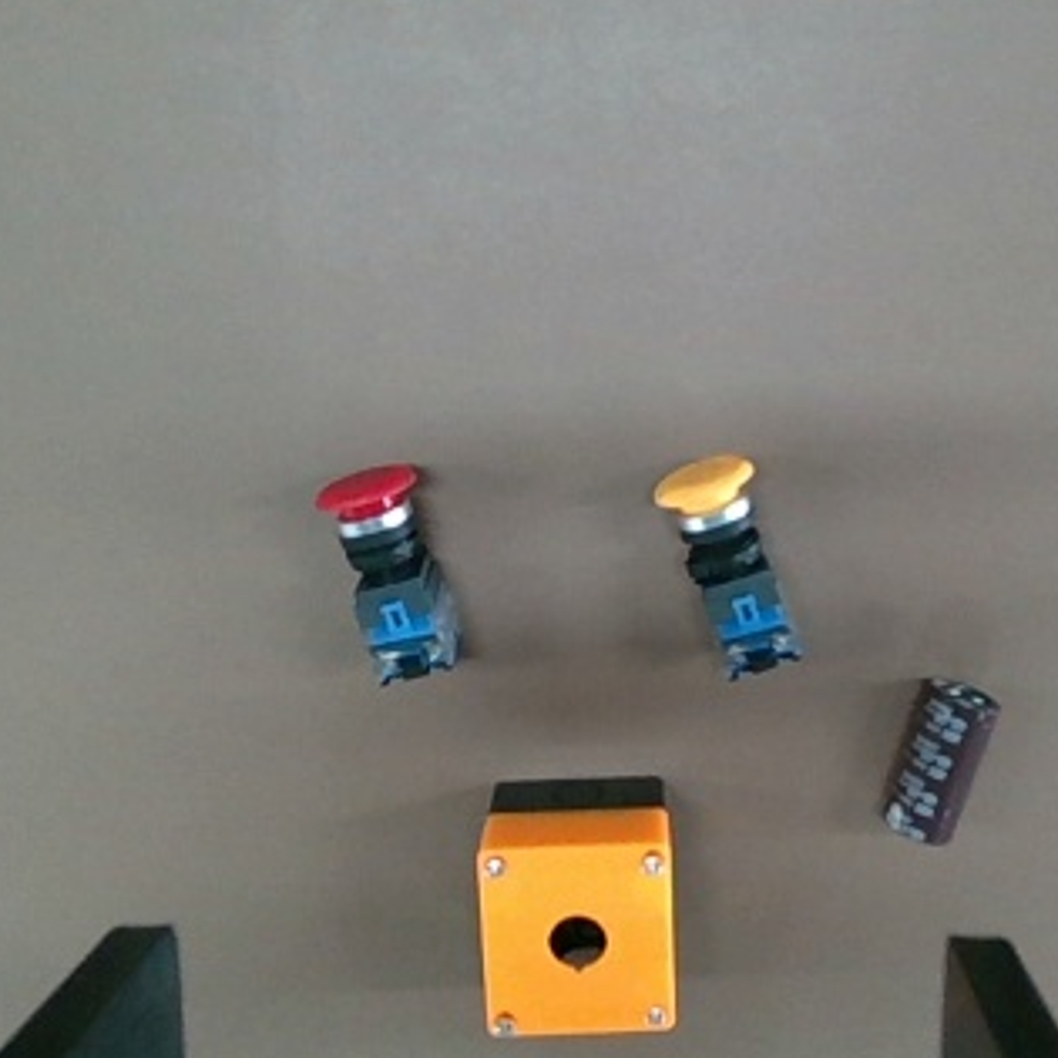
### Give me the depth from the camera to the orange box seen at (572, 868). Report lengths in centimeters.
48.4 cm

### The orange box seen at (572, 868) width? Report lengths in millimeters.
70 mm

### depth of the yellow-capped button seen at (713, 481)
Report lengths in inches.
19.1 in

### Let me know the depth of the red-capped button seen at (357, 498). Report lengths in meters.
0.481 m

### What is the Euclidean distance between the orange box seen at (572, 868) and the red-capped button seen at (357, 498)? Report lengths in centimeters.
15.9 cm

